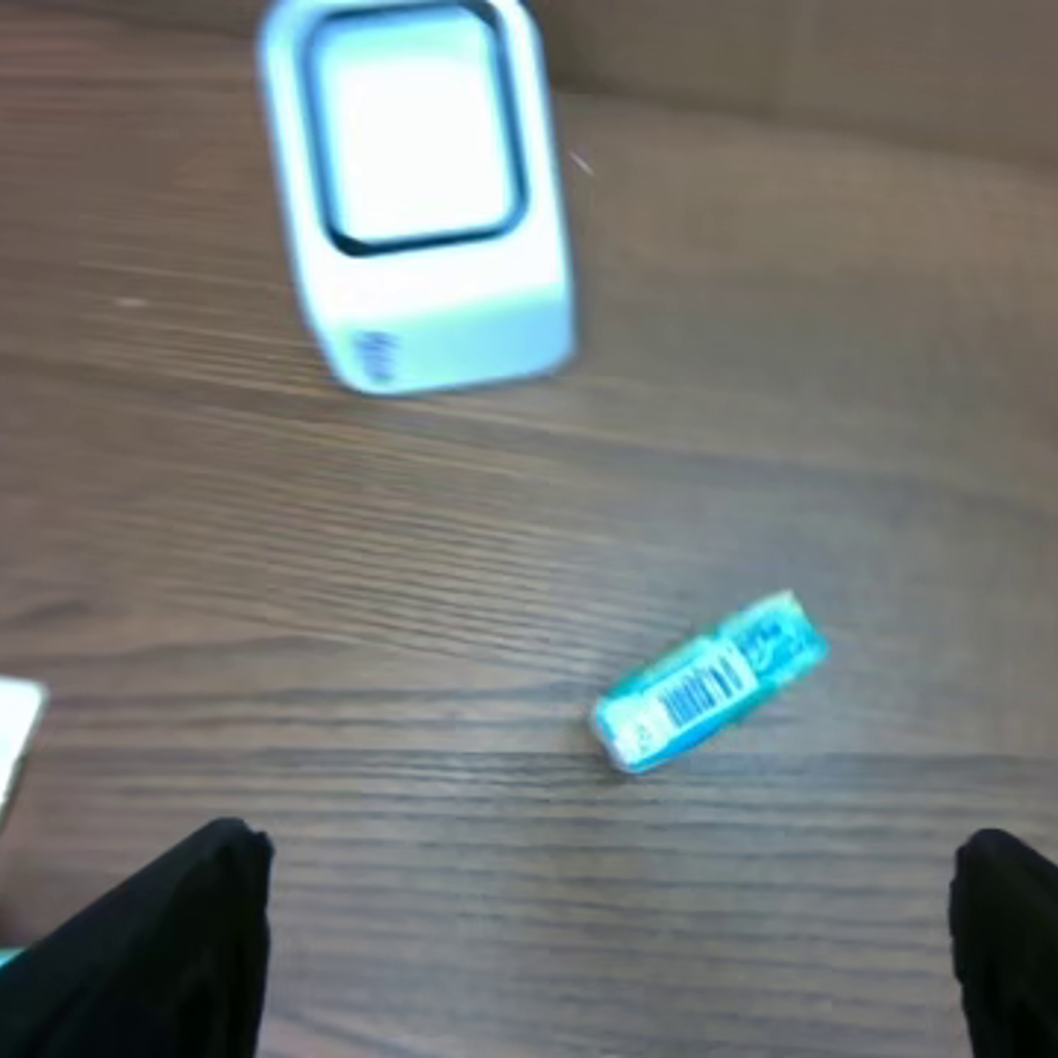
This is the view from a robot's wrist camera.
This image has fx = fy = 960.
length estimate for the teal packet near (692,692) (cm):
7.4
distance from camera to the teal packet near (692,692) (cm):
29.1
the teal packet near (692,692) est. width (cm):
2.7
